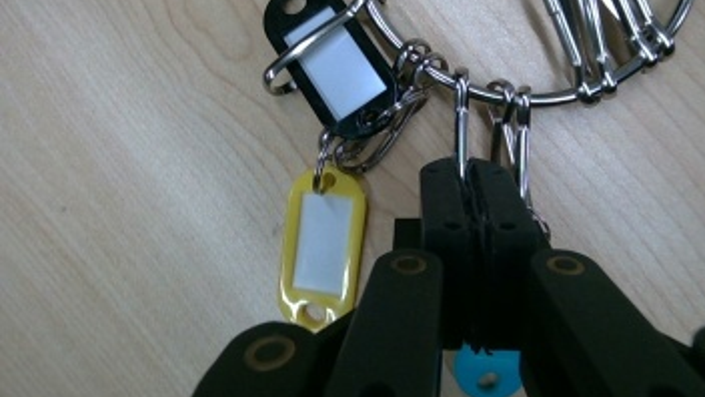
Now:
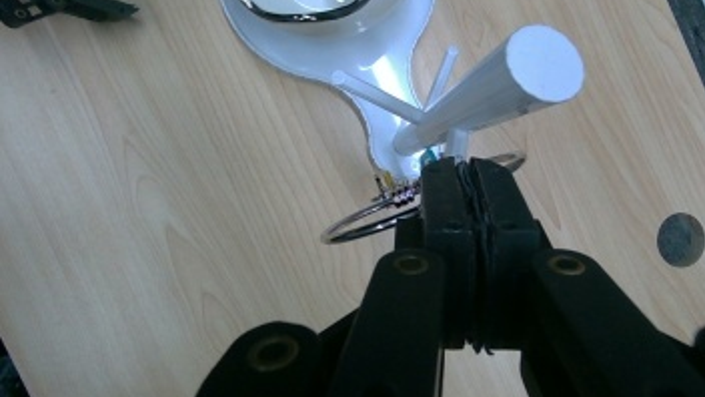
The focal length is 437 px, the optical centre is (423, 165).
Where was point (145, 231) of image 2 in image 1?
out of view
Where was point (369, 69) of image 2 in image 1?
out of view
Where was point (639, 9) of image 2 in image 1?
out of view
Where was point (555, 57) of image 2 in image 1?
out of view
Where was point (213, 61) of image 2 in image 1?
out of view
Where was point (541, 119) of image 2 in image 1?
out of view
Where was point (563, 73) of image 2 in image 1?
out of view
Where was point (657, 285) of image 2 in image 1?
out of view
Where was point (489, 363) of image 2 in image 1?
out of view
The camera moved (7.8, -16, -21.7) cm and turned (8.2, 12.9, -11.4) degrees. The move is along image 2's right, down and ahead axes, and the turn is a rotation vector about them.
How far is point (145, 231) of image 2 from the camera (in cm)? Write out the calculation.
Same point in image 1: out of view, so can't triangulate
Depth ≈ 31.8 cm
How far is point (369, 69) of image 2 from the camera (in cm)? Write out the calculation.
Same point in image 1: out of view, so can't triangulate
Depth ≈ 33.8 cm
